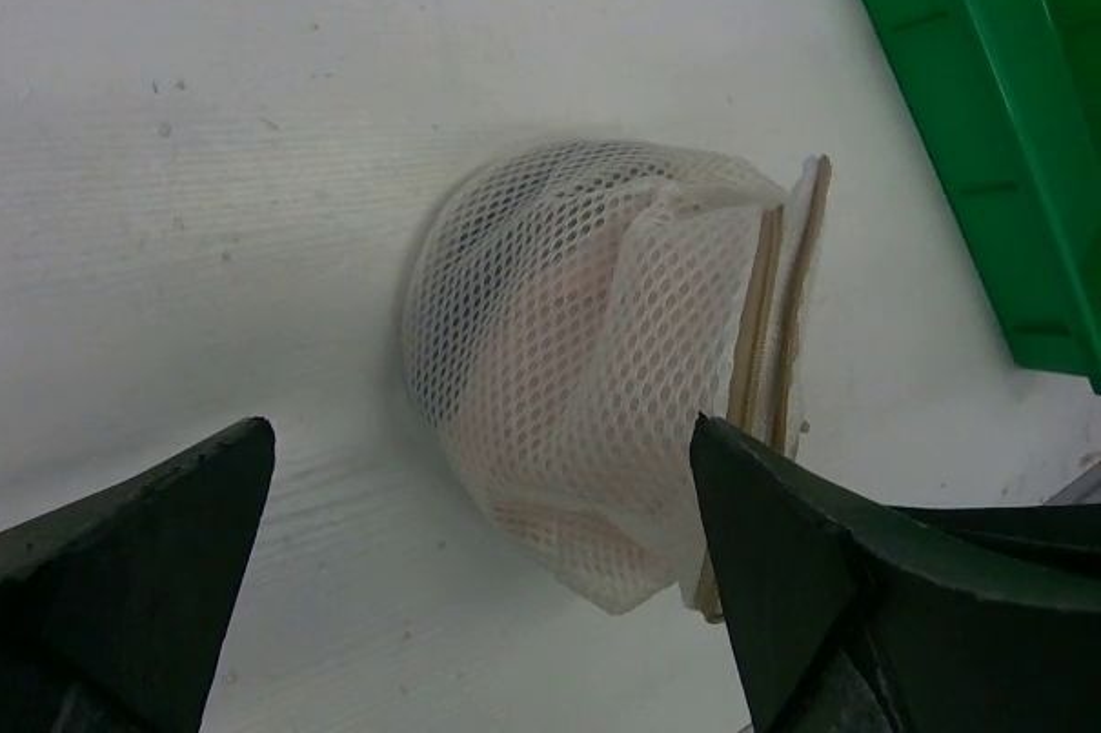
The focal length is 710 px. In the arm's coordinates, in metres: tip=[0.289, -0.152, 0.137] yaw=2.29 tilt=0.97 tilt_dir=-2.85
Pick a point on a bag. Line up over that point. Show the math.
Bag: at (605, 295)
Spot straight below the gripper: (321, 370)
Offset right in the image ≈ 0.062 m
Offset up in the image ≈ 0.027 m
Image right, in the arm's axes = (cos(yaw), sin(yaw)) = (cos(2.29), sin(2.29)) = (-0.659, 0.752)
Image up, in the arm's axes = (-sin(yaw), cos(yaw)) = (-0.752, -0.659)
Move = offset right · image right + offset up · image up = 0.062 · (-0.659, 0.752) + 0.027 · (-0.752, -0.659) = (-0.061, 0.029) m
Goal = tip + move = (0.289, -0.152) + (-0.061, 0.029) = (0.228, -0.123) m
Distance to move = √((-0.061)² + 0.029²) = 0.068 m
Lined up already (within 0.02 m)? 0.068 ≥ 0.02, so no
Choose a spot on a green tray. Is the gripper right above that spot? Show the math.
Green tray: at (985, 40)
Spot straight below the gripper: (321, 370)
Offset right in the image ≈ 0.356 m
Offset up in the image ≈ 0.174 m
Image right, in the arm's axes = (cos(yaw), sin(yaw)) = (cos(2.29), sin(2.29)) = (-0.659, 0.752)
Image up, in the arm's axes = (-sin(yaw), cos(yaw)) = (-0.752, -0.659)
Move = offset right · image right + offset up · image up = 0.356 · (-0.659, 0.752) + 0.174 · (-0.752, -0.659) = (-0.365, 0.153) m
Goal = tip + move = (0.289, -0.152) + (-0.365, 0.153) = (-0.076, 0.001) m
Distance to move = √((-0.365)² + 0.153²) = 0.396 m
Lined up (within 0.02 m)? 0.396 ≥ 0.02, so no
